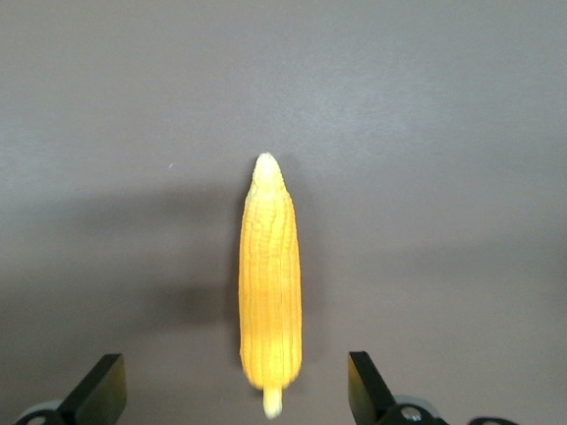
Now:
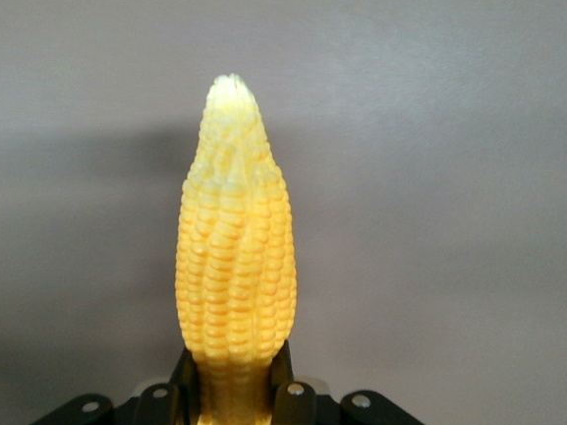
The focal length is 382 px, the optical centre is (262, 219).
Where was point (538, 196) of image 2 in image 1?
[423, 161]
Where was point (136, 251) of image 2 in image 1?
[99, 235]
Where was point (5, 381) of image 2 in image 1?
out of view
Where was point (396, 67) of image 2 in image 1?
[296, 67]
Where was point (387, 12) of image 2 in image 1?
[284, 26]
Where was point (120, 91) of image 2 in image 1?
[79, 102]
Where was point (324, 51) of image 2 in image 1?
[239, 59]
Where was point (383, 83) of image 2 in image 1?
[288, 80]
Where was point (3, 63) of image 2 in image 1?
out of view
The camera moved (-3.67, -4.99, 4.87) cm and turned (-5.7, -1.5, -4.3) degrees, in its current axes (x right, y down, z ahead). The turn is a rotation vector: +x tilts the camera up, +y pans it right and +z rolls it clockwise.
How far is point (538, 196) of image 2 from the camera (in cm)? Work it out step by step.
Match in image 1: (423, 161)
Lens distortion: small
With the camera's turn undone = (423, 161) rotated by (5.7, 1.5, 4.3) degrees = (444, 134)
Disparity in x = 444 - 538 = -94 px
Pixels from centre = 444 - 262 = 182 px
Depth = (focal length × move right - pixels from centre × move ahead) / disparity = (382 × (-3.67) - 182 × 4.87) / (-94) = (-1401.94 - 886.34) / (-94) = -2288.28 / (-94) = 24.3 cm
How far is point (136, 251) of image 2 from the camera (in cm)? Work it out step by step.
Match in image 1: (99, 235)
Lens distortion: small
With the camera's turn undone = (99, 235) rotated by (5.7, 1.5, 4.3) degrees = (111, 185)
Disparity in y = 185 - 251 = -66 px
Pixels from centre = 185 - 219 = -34 px
Depth = (focal length × move down - pixels from centre × move ahead) / disparity = (382 × (-4.99) - (-34) × 4.87) / (-66) = (-1906.18 - (-165.58)) / (-66) = -1740.6 / (-66) = 26.4 cm
